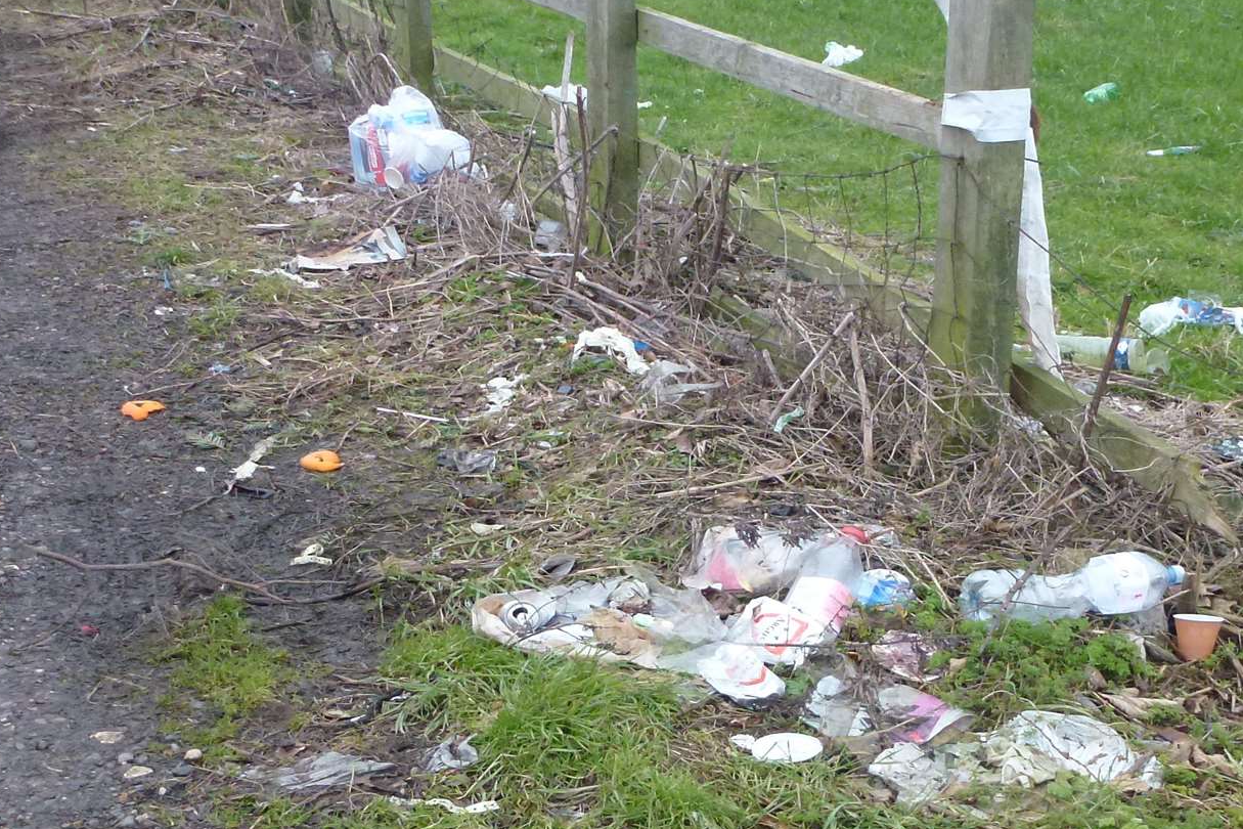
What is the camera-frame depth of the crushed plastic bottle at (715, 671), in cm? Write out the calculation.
Edges: (658, 663), (785, 692)
Real size across the view ≈ 29.8 cm
Size in the image = √((785 - 658)² + (692 - 663)²) = 130 px
Focal length ≈ 1530 px
Depth = focal length · real size / size in the image = 1530 · 29.8 / 130 = 350.7 cm
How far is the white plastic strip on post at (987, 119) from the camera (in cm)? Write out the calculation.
Edges: (940, 119), (1033, 115)
Real size across the view ≈ 24.4 cm
Size in the image = √((1033 - 940)² + (119 - 115)²) = 93 px
Depth = focal length · real size / size in the image = 1530 · 24.4 / 93 = 401.4 cm
